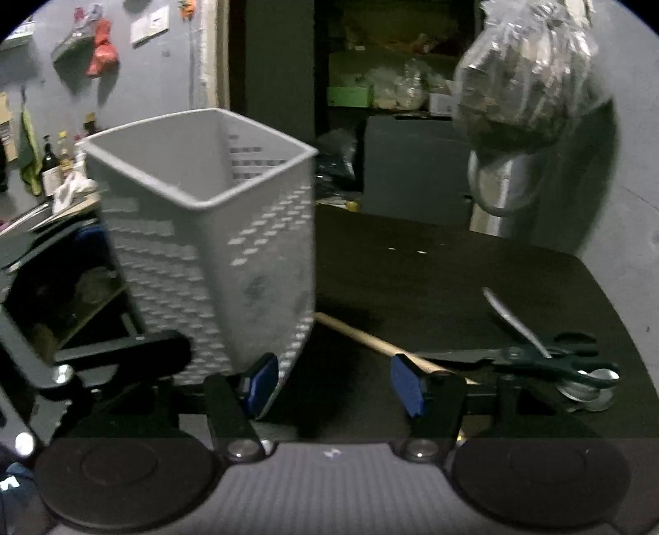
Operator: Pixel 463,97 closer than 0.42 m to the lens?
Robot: Yes.
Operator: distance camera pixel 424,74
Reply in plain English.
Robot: In this image, the depth of pixel 424,74 is roughly 1.40 m.
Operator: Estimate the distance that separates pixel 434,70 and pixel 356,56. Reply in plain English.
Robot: From pixel 434,70 to pixel 356,56 it is 0.47 m.
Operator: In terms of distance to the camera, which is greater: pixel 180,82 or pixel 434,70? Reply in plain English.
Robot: Comparing pixel 180,82 with pixel 434,70, the object at greater depth is pixel 434,70.
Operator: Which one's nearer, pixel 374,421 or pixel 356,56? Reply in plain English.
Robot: For pixel 374,421 versus pixel 356,56, closer to the camera is pixel 374,421.
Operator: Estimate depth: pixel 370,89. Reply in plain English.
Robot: The distance from the camera to pixel 370,89 is 1.52 m.
